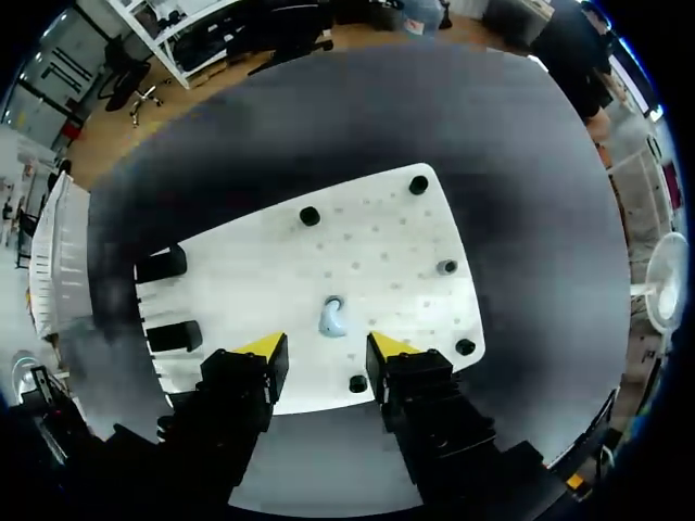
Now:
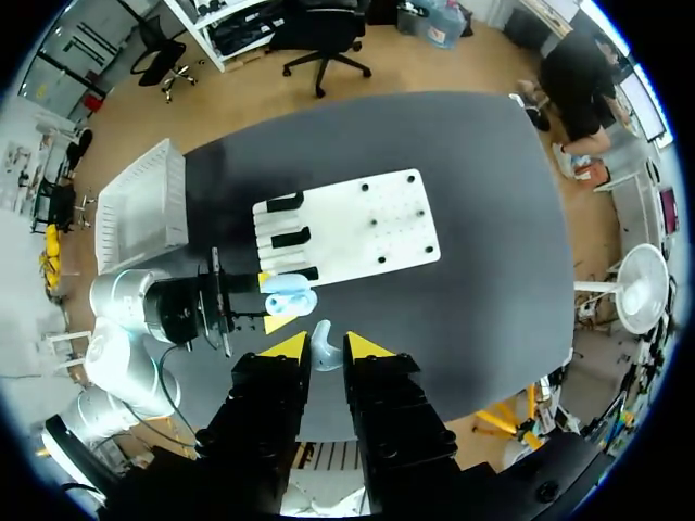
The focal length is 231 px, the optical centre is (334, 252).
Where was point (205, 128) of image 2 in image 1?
hidden
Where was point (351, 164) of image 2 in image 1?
[282, 166]
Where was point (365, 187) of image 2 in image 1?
[308, 214]
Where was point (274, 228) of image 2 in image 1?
[162, 307]
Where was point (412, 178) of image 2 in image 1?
[421, 182]
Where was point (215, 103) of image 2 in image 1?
hidden
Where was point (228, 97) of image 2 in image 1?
hidden
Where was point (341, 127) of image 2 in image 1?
[269, 103]
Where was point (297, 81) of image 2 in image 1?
hidden
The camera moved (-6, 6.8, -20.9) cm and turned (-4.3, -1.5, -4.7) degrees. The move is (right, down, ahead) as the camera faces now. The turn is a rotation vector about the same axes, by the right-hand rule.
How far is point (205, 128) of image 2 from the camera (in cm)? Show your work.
Match in image 1: hidden, so can't triangulate
Estimated depth: about 126.9 cm
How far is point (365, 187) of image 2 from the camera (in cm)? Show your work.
Match in image 1: (308, 214)
Lens distortion: small
Without the rotation = (308, 214) rotated by (4.3, 1.5, 4.7) degrees = (318, 194)
Disparity in x = 318 - 365 = -47 px
Pixels from centre = 318 - 334 = -16 px
Depth = (focal length * move right - pixels from centre * move ahead) / disparity = (231 * (-6) - (-16) * (-20.9)) / (-47) = (-1386 - 334.4) / (-47) = -1720.4 / (-47) = 36.6 cm
